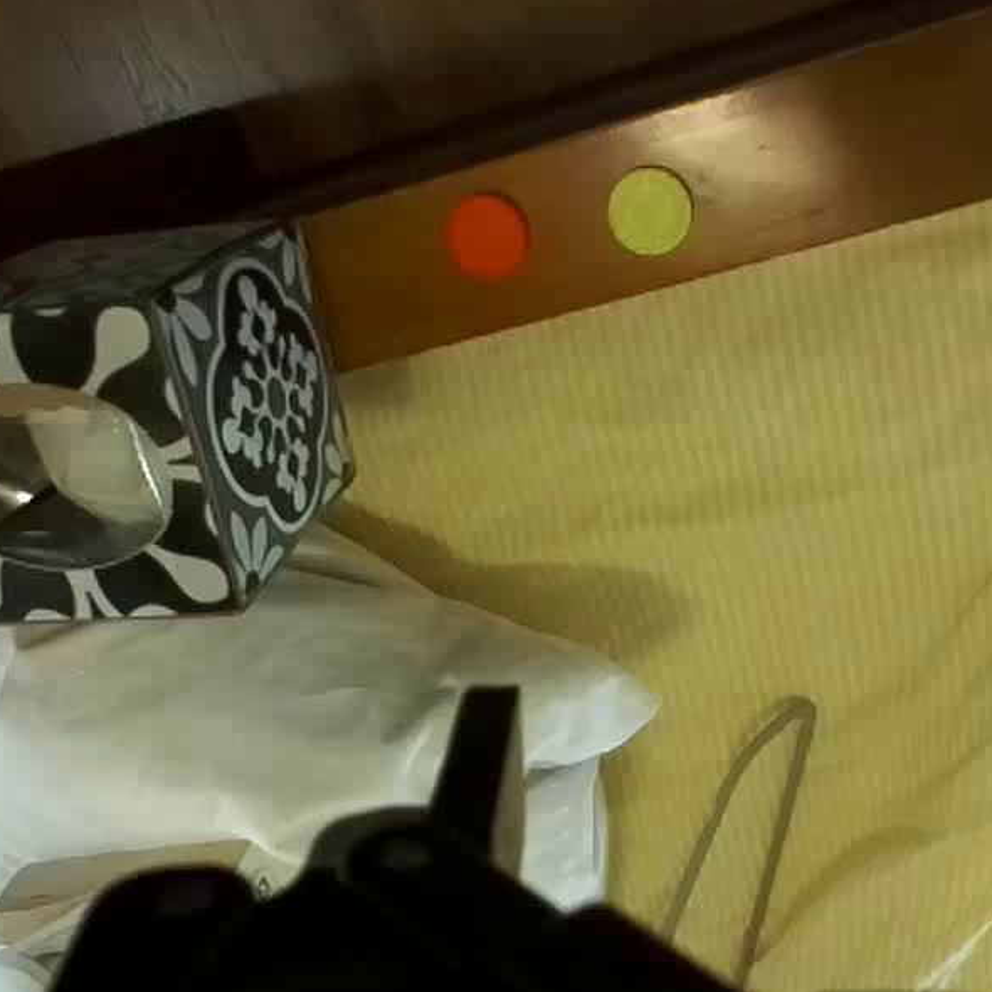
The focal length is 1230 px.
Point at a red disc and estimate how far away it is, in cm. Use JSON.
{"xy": [486, 234], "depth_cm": 52.0}
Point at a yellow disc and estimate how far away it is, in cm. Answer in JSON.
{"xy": [649, 211], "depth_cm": 50.6}
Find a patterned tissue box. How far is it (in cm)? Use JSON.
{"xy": [84, 473], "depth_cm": 46.7}
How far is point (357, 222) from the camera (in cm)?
52.7
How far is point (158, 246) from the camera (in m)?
0.490
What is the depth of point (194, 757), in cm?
54.0
